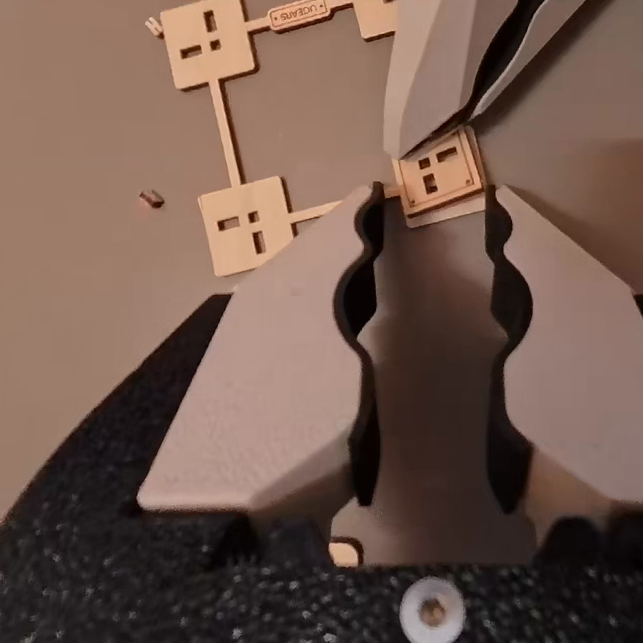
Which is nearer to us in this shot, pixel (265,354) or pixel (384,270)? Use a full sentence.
When pixel (265,354) and pixel (384,270) are compared by distance to the camera, the closer is pixel (265,354).
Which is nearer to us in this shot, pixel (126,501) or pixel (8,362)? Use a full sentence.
When pixel (126,501) and pixel (8,362) are compared by distance to the camera, the closer is pixel (126,501).
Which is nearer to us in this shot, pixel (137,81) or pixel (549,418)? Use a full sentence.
When pixel (137,81) and pixel (549,418) are compared by distance to the camera, the closer is pixel (549,418).
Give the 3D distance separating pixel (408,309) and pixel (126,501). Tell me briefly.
Pixel (408,309) and pixel (126,501) sit about 3.9 inches from each other.
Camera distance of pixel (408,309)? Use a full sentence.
The estimated depth of pixel (408,309) from the camera is 6.1 inches.
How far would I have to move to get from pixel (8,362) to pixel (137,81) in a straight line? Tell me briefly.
As the crow flies, pixel (8,362) to pixel (137,81) is 3.7 inches.
